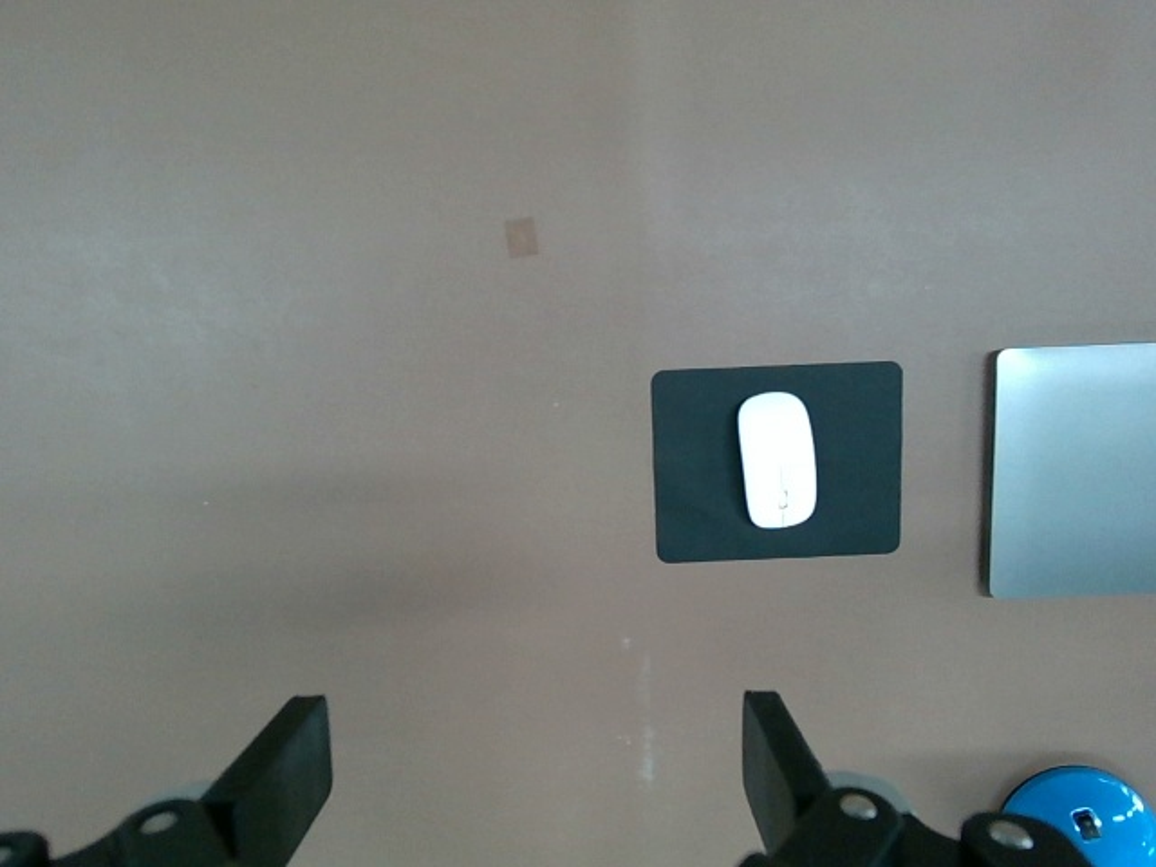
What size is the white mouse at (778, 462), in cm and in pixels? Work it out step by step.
True size ≈ 11.3 cm
Edges: (770, 392), (786, 526)
Size in the image = √((786 - 770)² + (526 - 392)²) = 135 px
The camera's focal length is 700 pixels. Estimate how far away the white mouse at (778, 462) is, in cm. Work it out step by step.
Depth = focal length · true size / size in the image = 700 · 11.3 / 135 = 58.6 cm
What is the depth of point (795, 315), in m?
0.571
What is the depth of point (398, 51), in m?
0.544
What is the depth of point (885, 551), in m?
0.598
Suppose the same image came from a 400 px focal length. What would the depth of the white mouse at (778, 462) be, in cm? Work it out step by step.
Depth = focal length · true size / size in the image = 400 · 11.3 / 135 = 33.5 cm
